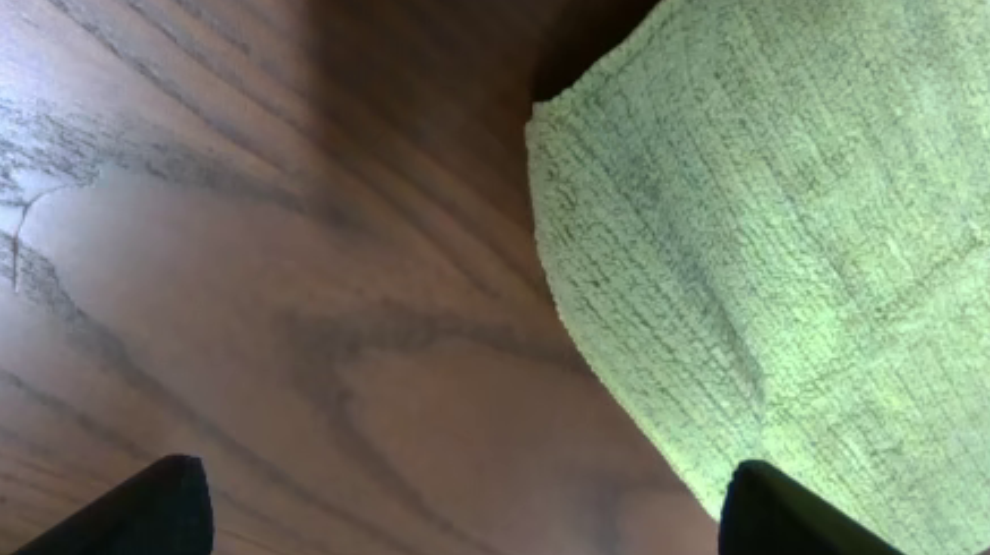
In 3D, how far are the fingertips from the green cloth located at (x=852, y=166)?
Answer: approx. 175 millimeters
